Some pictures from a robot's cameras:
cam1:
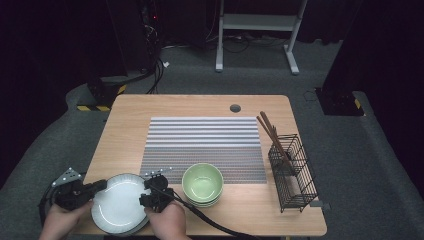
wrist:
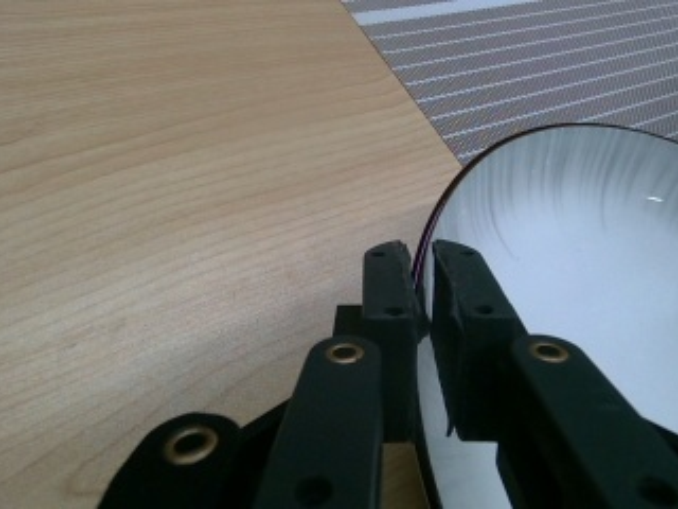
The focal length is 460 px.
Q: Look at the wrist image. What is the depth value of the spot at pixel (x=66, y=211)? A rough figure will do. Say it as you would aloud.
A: One hundred seventy-four millimetres.
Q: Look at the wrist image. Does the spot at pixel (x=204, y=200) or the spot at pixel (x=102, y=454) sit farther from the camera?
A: The spot at pixel (x=204, y=200).
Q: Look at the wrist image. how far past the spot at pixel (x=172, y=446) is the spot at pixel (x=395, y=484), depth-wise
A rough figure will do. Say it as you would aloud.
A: Sixty-one millimetres.
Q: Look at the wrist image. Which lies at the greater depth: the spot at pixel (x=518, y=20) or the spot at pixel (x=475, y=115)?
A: The spot at pixel (x=518, y=20).
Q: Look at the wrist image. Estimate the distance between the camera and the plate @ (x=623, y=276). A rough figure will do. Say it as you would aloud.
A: One hundred sixty-seven millimetres.
